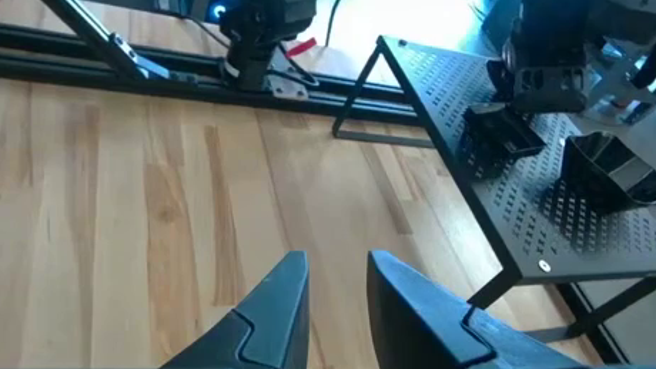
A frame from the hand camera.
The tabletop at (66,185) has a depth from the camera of 423 millimeters.
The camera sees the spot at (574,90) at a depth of 397 millimeters.
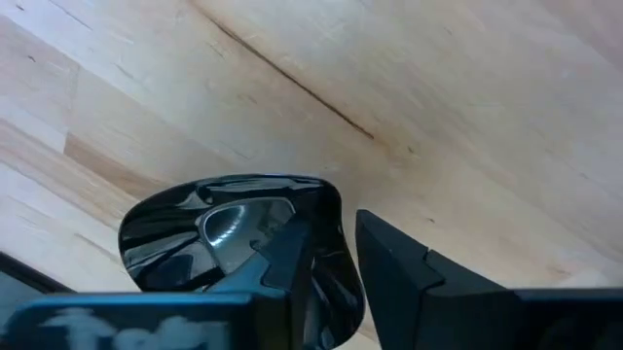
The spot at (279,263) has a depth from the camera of 68 millimeters.
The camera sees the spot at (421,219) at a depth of 110 millimeters.
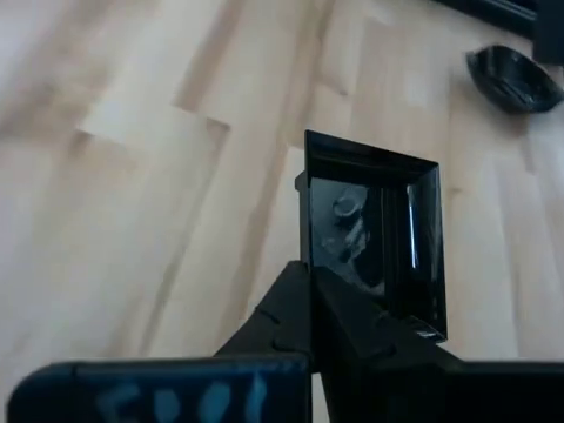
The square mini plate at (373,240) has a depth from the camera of 130 millimeters.
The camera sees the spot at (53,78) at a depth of 250 millimeters.
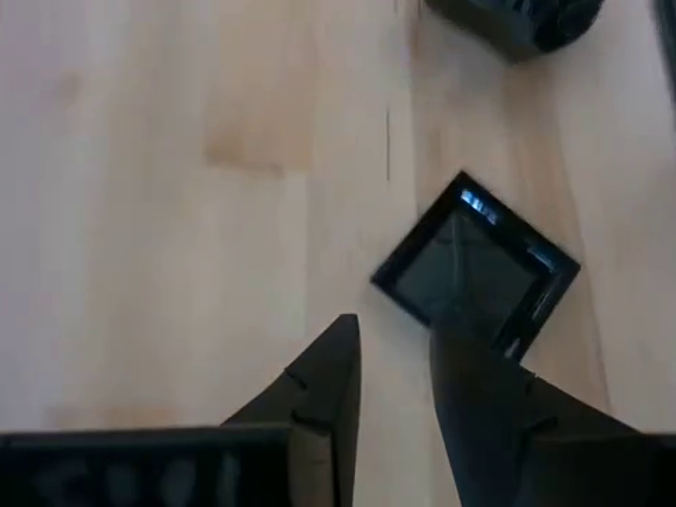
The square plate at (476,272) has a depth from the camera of 179 millimeters.
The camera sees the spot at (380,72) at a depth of 208 millimeters.
